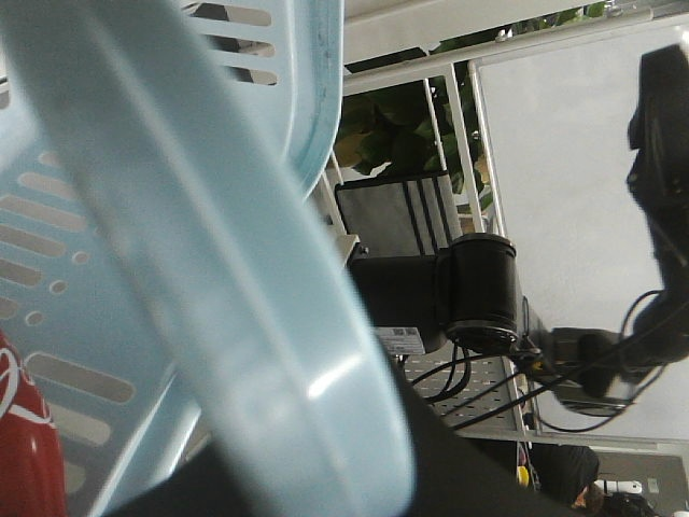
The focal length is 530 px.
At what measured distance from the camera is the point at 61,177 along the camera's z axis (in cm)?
26.5

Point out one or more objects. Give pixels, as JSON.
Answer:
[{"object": "coke", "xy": [20, 431]}]

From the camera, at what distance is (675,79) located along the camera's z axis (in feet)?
1.04

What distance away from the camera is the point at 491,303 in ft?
1.43

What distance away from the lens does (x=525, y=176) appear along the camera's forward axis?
105.3cm

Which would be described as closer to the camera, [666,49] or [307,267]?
[307,267]

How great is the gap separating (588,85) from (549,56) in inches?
3.39

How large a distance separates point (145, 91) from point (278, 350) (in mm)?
35

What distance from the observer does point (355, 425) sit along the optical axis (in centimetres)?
6.3

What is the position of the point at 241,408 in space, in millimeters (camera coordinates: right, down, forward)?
(-11, 21, 64)

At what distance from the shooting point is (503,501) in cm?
6.3

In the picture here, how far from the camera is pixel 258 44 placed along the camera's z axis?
27.0cm

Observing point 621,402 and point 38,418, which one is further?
point 621,402

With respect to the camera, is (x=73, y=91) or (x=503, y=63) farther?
(x=503, y=63)

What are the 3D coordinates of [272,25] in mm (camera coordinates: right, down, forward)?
(-29, -104, 266)

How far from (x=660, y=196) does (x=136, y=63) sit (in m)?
0.35

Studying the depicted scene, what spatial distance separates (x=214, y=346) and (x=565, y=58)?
1.02 metres

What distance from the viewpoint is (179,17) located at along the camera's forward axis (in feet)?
0.22
